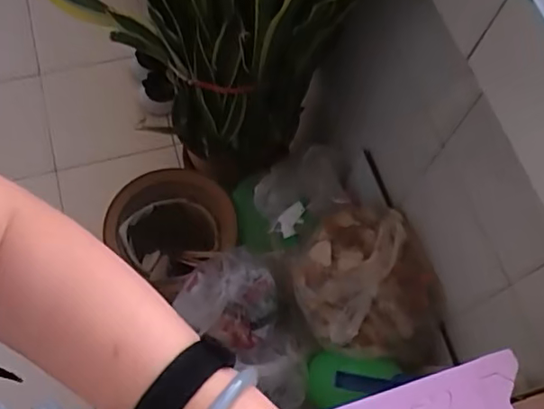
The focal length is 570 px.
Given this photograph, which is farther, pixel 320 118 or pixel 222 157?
pixel 320 118

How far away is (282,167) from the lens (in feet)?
3.675

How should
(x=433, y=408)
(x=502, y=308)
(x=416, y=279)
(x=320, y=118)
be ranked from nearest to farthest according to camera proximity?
1. (x=433, y=408)
2. (x=502, y=308)
3. (x=416, y=279)
4. (x=320, y=118)

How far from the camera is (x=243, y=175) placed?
1.154m

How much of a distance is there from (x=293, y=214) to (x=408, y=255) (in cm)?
19.7

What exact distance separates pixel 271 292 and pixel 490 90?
1.583 ft

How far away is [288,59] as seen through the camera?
83.8 cm

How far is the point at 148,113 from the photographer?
4.497 ft

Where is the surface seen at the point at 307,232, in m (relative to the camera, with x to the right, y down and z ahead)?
(0.058, 0.046, 0.936)

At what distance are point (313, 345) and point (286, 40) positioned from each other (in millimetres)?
484

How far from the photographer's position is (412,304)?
0.860m

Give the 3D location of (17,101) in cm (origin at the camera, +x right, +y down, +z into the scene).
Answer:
(-67.1, -27.2, 149.3)

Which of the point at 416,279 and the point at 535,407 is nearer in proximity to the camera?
the point at 535,407

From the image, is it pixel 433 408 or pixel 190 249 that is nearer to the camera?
pixel 433 408

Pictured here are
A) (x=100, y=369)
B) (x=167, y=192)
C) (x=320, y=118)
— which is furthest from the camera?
(x=320, y=118)

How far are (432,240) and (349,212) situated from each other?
0.454 feet

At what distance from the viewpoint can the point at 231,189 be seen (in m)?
1.185

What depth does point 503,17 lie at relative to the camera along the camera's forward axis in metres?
0.536

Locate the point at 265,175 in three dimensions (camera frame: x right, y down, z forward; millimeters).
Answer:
(-13, -58, 1126)

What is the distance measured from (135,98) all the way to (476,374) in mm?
1082

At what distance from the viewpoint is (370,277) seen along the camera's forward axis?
87.7 centimetres

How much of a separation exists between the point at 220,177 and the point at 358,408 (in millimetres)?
759

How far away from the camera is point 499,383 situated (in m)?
0.478
